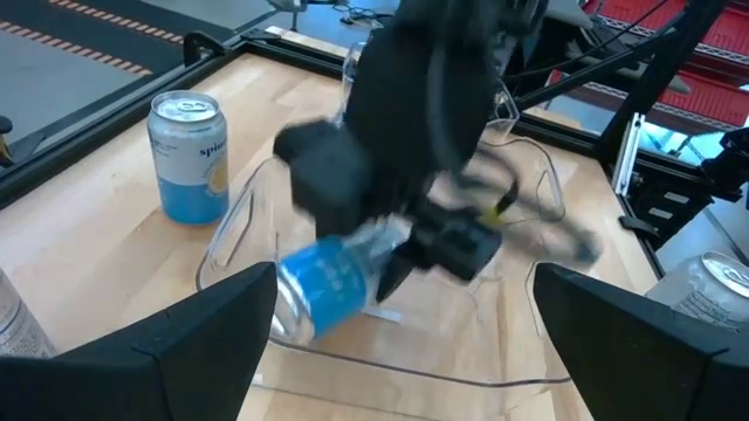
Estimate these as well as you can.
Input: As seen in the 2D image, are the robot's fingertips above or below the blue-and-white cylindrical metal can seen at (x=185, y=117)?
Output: Below.
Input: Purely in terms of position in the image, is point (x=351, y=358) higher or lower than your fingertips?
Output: Lower.
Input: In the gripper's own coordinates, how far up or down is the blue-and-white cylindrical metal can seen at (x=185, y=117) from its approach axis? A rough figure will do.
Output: Up 0.02 m.
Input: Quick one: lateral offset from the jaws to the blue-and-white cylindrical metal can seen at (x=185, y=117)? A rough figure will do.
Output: Left 0.18 m.
